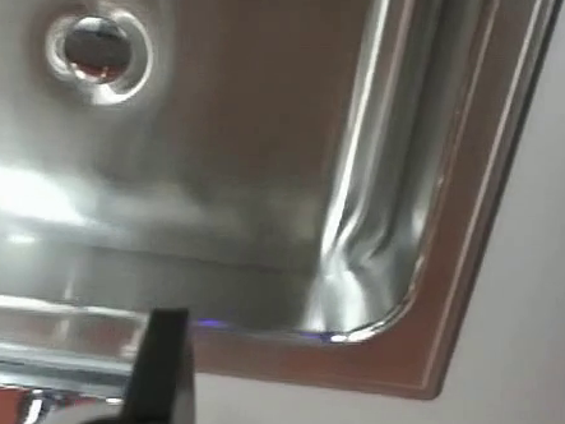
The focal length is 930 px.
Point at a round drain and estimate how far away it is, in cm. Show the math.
Position in the image: (97, 50)
Edge pixels: (50, 67), (148, 43)
Size in the image = sqrt((148 - 50)**2 + (67 - 43)**2) = 101 px
Actual size ~ 6.4 cm
Distance from the camera = focal length * actual size / size in the image = 930 * 6.4 / 101 = 58.9 cm
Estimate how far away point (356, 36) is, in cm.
56.0
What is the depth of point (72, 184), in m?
0.618
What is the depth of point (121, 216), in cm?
61.9
